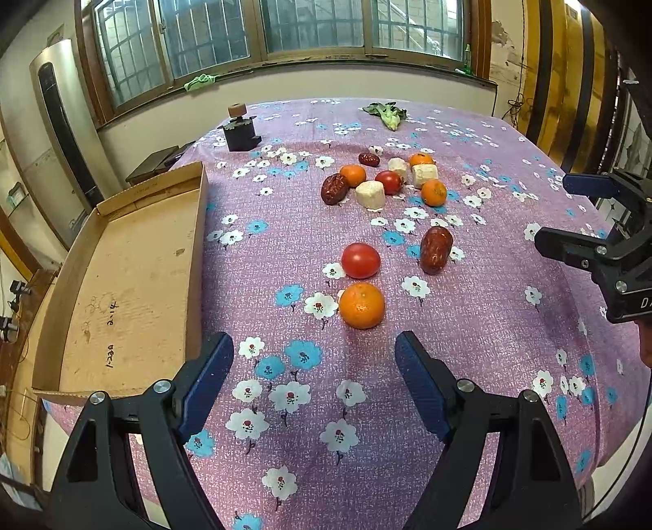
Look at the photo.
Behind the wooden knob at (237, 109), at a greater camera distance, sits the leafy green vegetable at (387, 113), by 8.8 centimetres.
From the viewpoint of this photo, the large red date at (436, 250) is 19.7 centimetres away.
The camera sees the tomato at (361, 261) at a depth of 19.7 centimetres.
